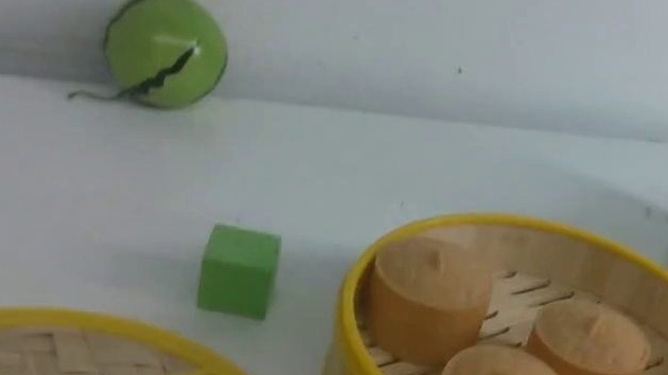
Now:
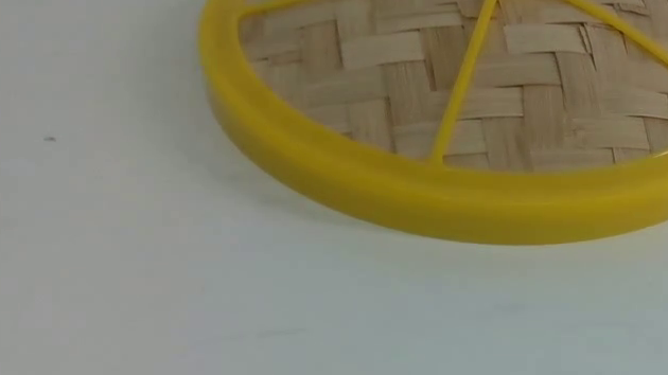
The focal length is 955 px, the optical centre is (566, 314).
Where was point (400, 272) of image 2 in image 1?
out of view
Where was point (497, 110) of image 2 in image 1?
out of view
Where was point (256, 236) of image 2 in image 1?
out of view
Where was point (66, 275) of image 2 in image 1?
out of view
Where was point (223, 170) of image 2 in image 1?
out of view
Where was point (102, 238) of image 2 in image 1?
out of view
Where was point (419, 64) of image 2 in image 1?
out of view
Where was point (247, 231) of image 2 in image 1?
out of view
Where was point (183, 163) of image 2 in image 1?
out of view
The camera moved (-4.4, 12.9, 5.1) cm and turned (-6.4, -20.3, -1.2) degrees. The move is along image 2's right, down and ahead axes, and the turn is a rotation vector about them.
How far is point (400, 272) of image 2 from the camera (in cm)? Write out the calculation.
Same point in image 1: out of view, so can't triangulate
Depth by eye ~ 29.2 cm
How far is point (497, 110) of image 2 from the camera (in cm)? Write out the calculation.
Same point in image 1: out of view, so can't triangulate
Depth by eye ~ 31.5 cm
